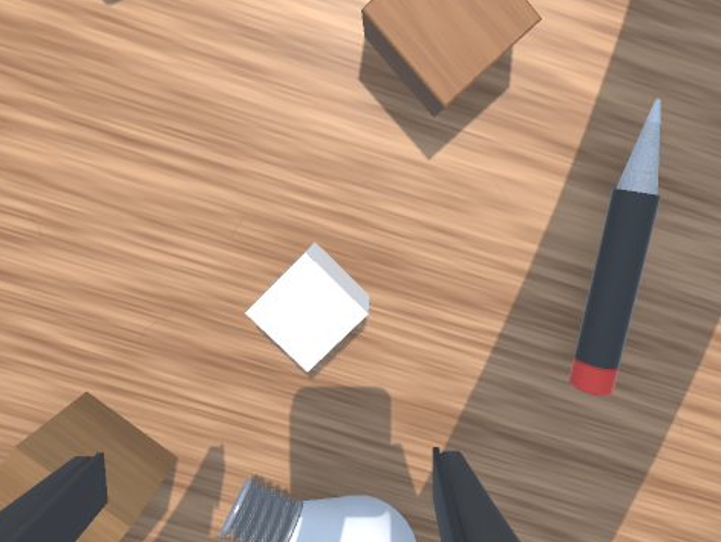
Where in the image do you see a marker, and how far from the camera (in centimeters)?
[619,265], 22.8 centimeters

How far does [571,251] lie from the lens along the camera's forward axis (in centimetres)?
24.5

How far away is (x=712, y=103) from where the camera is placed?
232mm

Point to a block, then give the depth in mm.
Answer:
[447, 17], 189 mm

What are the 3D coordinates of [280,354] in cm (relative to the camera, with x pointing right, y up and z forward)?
(-3.6, -3.8, 25.8)

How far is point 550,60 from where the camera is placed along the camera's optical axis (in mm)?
231

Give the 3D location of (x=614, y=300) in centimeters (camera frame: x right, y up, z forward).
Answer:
(10.4, -1.2, 23.0)

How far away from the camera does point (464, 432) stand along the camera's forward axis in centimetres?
26.2

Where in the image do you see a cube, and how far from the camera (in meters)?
[311,306], 0.219 meters

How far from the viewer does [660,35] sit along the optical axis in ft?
0.747

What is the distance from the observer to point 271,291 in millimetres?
218

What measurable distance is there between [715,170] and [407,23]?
0.149 meters

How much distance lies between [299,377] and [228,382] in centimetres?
3.2

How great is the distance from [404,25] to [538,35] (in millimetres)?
71

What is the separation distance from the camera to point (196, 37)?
23.4 cm

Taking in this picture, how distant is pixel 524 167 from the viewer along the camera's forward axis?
0.239 m
